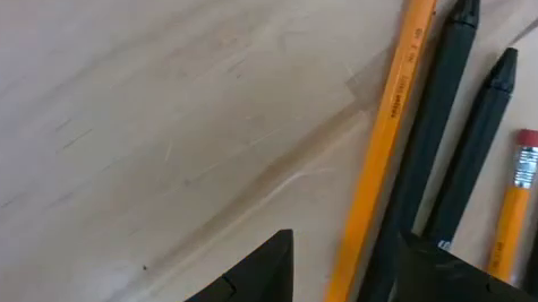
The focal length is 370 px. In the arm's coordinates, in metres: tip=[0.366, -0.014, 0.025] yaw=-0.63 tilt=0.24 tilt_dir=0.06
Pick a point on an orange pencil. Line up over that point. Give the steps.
Orange pencil: at (529, 137)
Where the gripper would land: (333, 230)
Gap right in the image ≈ 0.063 m
Gap up in the image ≈ 0.032 m
Image right, in the arm's axes = (cos(yaw), sin(yaw)) = (cos(-0.63), sin(-0.63)) = (0.808, -0.589)
Image up, in the arm's axes = (-sin(yaw), cos(yaw)) = (0.589, 0.808)
Move = gap right × image right + gap up × image up = 0.063 × (0.808, -0.589) + 0.032 × (0.589, 0.808) = (0.070, -0.011) m
Goal = tip + move = (0.366, -0.014) + (0.070, -0.011) = (0.436, -0.025) m
Distance to move = √(0.070² + (-0.011)²) = 0.071 m
Lined up already (within 0.02 m)? 0.071 ≥ 0.02, so no
